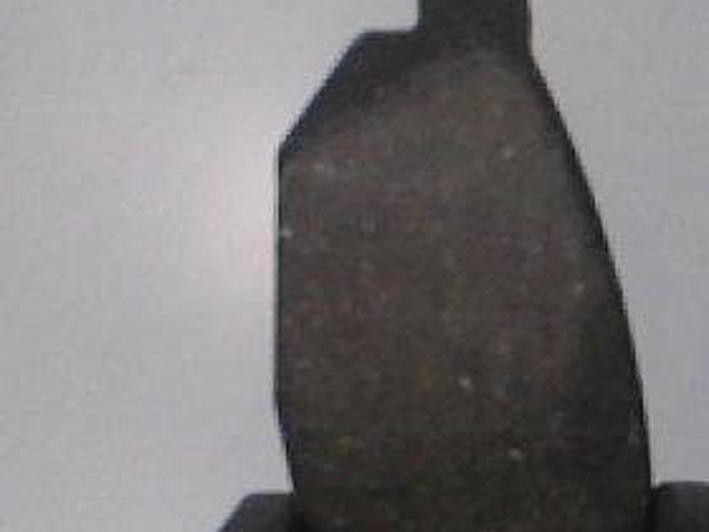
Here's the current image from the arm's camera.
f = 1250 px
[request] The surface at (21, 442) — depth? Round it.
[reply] 138 cm
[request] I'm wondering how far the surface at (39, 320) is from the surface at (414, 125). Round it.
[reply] 142 cm
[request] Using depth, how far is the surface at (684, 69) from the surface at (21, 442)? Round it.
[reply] 96 cm
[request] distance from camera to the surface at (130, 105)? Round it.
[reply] 175 cm
